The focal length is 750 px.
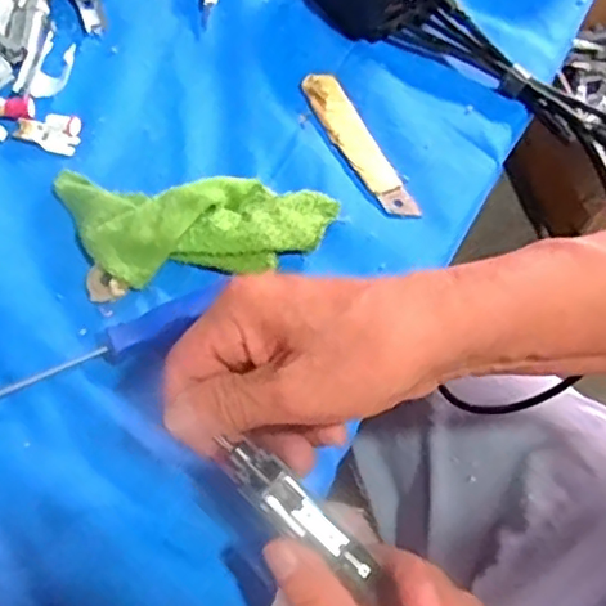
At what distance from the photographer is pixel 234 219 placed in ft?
1.317

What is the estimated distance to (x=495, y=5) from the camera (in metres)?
0.508

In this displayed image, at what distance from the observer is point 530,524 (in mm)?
457

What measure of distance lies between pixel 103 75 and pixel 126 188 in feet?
0.278

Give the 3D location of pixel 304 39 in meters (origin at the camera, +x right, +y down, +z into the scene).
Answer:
(0.001, -0.169, 0.478)

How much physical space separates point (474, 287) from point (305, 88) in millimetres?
219

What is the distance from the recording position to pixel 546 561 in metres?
0.446

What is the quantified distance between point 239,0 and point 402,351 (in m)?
0.304

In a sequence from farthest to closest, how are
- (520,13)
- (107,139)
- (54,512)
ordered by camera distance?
(520,13) > (107,139) > (54,512)

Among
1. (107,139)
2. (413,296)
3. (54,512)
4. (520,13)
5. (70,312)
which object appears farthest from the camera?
(520,13)

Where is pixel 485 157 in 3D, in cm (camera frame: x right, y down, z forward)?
(10.7, -8.5, 44.6)

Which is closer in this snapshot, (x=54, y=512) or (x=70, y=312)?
(x=54, y=512)

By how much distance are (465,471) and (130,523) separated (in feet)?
0.781

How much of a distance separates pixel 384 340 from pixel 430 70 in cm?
25.5

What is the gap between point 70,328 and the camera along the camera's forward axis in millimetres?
382

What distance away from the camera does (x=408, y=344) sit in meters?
0.287

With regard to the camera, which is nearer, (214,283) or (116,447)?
(116,447)

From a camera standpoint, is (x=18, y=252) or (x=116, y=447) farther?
(x=18, y=252)

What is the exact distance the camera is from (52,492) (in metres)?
0.347

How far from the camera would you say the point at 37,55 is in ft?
1.474

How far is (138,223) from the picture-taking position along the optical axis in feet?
1.296

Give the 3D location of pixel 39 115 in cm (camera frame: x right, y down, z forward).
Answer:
(-15.8, -11.3, 43.9)

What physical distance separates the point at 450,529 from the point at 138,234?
27.3 cm
